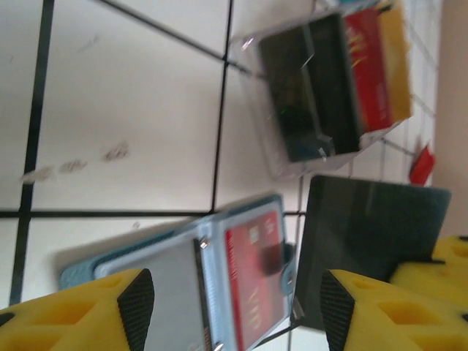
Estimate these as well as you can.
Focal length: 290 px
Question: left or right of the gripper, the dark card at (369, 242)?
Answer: Right.

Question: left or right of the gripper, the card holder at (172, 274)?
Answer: Left.

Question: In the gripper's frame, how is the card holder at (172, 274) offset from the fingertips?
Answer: Left 0.034 m; down 0.043 m; forward 0.046 m.

